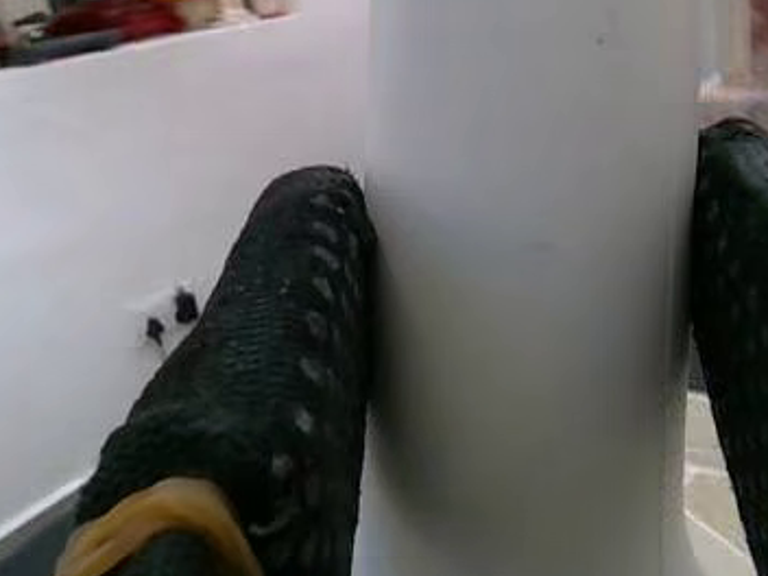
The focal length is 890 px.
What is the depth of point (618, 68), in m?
0.08
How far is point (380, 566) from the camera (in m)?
0.09
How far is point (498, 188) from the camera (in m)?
0.08
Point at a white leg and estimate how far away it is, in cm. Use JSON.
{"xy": [537, 84], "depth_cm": 7.7}
